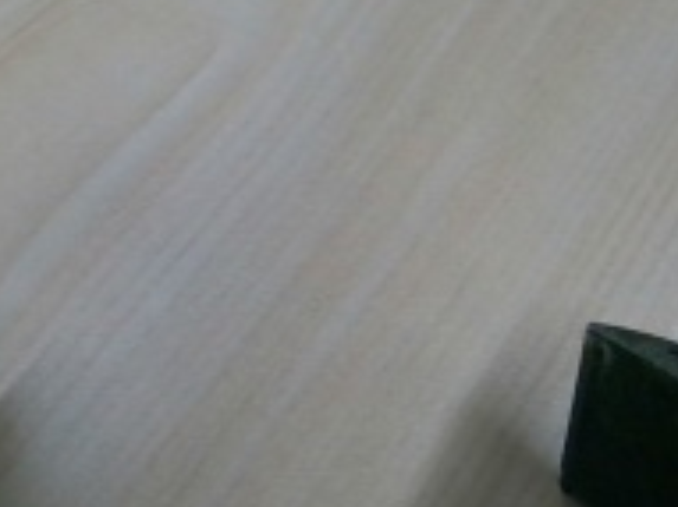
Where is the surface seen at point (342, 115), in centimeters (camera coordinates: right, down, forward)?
(0.0, -2.2, 13.0)

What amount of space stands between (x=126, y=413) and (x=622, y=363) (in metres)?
0.061

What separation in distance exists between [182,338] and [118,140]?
0.036 meters

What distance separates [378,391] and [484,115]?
52mm

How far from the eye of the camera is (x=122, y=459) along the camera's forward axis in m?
0.099

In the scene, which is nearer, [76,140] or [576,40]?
[76,140]

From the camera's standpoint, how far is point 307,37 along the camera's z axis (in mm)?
137

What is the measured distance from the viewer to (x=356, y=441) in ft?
0.346

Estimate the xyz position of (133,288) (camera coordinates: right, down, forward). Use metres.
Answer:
(-0.030, 0.005, 0.110)

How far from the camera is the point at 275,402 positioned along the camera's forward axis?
0.348 ft

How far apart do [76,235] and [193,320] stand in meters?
0.023

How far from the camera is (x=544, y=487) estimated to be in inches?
4.22

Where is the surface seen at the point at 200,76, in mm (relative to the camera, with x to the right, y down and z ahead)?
(-24, -30, 130)

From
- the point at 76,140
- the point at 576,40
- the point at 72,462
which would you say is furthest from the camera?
the point at 576,40

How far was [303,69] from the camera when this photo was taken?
134 millimetres

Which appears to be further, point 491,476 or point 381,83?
point 381,83

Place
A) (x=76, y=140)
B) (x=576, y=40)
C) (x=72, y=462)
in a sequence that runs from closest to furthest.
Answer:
(x=72, y=462) < (x=76, y=140) < (x=576, y=40)

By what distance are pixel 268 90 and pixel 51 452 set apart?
0.068m

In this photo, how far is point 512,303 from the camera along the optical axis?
0.119 m

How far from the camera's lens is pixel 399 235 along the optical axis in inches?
4.79

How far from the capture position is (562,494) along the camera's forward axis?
107 mm

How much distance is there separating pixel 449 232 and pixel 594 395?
0.040 m
